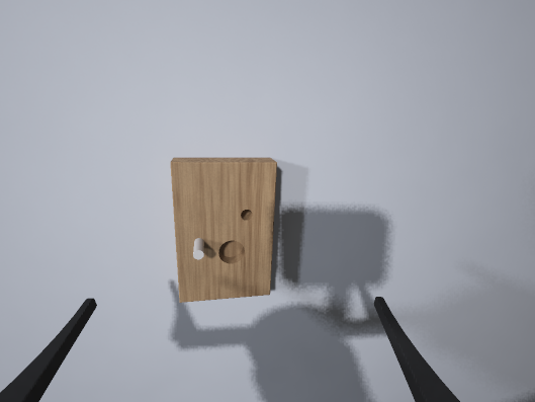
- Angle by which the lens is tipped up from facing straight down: 22 deg
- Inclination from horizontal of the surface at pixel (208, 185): 0 deg
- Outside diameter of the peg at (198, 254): 0.005 m
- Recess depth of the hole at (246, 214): 0.007 m
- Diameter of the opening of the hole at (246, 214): 0.006 m
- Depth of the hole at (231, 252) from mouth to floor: 0.007 m
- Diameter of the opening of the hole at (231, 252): 0.013 m
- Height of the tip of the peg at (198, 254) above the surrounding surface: 0.013 m
